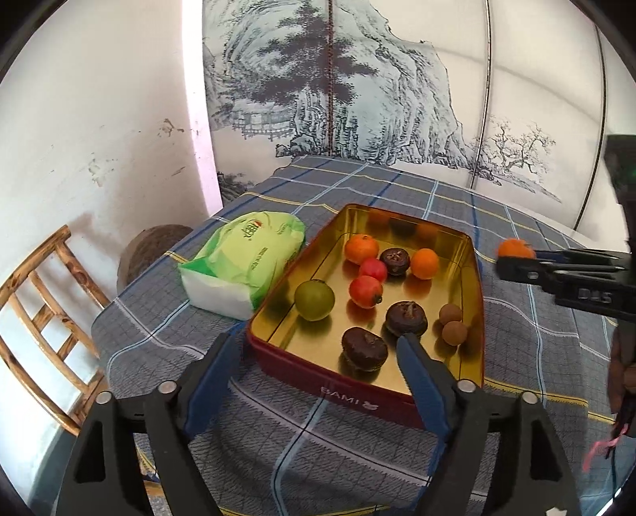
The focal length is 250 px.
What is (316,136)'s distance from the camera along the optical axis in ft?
2.492

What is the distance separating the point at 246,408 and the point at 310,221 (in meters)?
0.290

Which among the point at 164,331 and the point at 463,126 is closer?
the point at 164,331

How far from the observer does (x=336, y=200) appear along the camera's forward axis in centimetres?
45.7

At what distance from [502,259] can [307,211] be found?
32.4 cm

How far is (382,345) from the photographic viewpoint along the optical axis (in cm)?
18.2

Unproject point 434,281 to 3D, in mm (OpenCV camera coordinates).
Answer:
(146, 28, 282)

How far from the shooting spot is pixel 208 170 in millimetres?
951

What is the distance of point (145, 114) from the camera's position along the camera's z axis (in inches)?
23.48

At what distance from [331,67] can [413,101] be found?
0.271 meters

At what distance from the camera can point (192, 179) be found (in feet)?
3.038

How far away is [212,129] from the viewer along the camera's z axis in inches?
32.43

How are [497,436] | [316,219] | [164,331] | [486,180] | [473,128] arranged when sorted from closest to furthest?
[497,436], [164,331], [316,219], [473,128], [486,180]

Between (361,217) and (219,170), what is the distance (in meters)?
0.830

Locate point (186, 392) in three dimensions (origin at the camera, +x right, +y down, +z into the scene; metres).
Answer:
(-0.042, 0.043, 0.062)

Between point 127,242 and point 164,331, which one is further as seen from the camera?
point 127,242

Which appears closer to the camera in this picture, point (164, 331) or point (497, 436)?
point (497, 436)

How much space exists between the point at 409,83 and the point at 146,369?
33.67 inches

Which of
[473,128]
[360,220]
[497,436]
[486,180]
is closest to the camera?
[497,436]

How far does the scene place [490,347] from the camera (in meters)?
0.199

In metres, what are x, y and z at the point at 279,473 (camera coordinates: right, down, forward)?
(-0.027, 0.151, 0.121)

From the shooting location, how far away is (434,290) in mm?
270

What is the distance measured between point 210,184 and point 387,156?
749 mm
